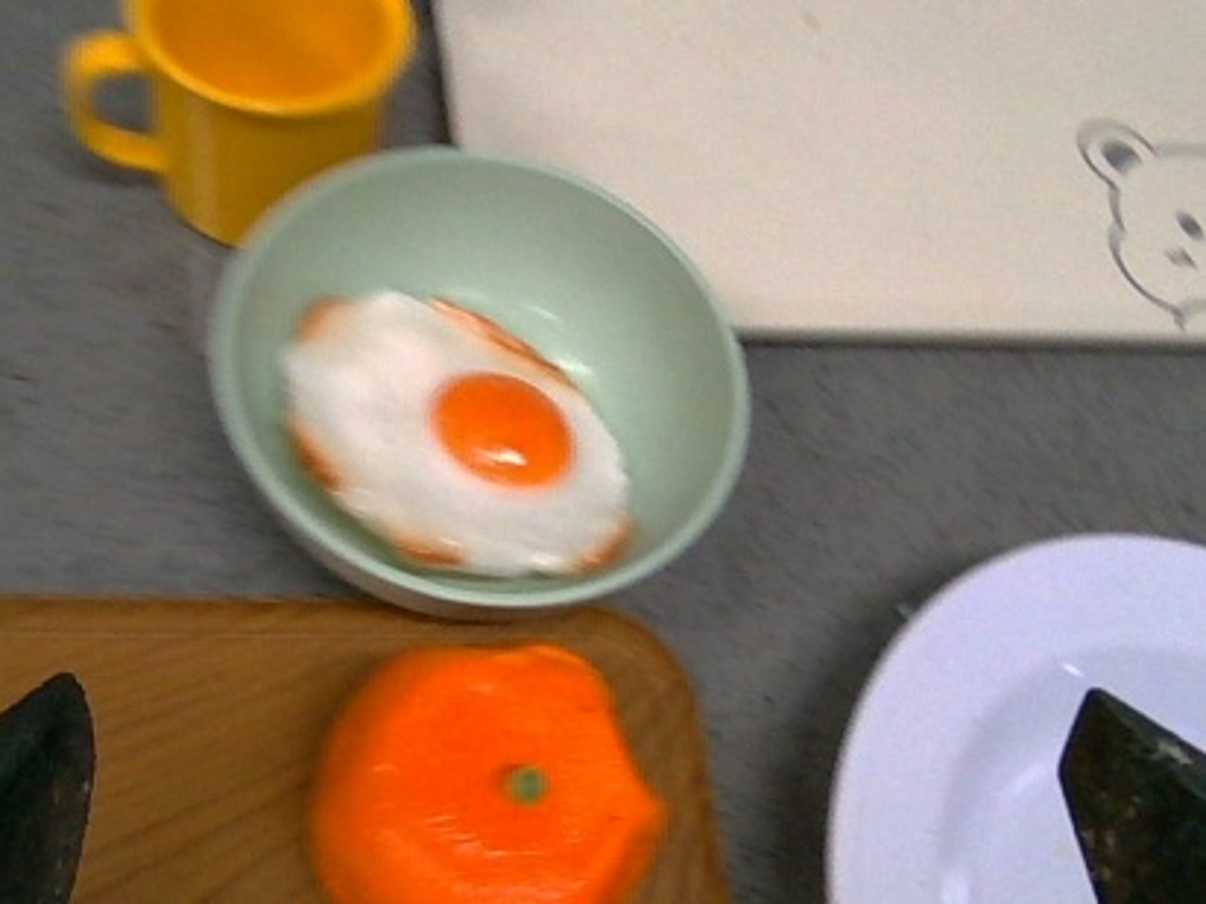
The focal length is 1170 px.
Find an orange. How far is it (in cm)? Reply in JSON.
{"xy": [487, 823], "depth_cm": 22.5}
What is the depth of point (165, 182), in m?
0.36
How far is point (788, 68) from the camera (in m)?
0.45
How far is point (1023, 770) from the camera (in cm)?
31.5
